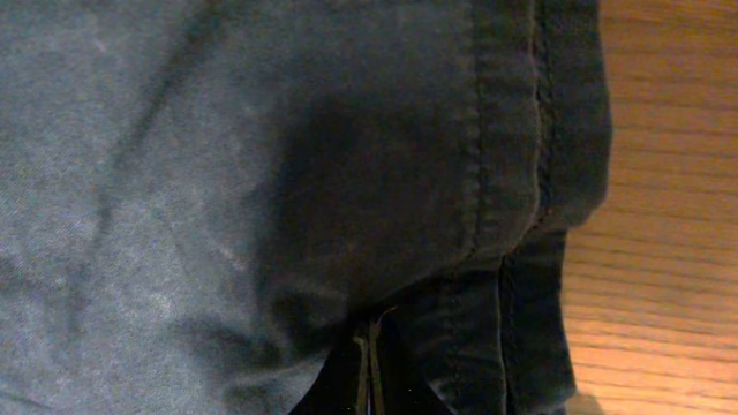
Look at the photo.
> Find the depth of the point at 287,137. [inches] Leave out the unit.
3.5
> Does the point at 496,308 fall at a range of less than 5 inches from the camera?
Yes.
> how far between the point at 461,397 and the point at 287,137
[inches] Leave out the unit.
3.1
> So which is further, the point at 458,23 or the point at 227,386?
point at 227,386
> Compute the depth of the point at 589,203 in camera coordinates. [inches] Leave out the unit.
3.4
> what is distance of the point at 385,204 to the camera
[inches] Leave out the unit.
3.6
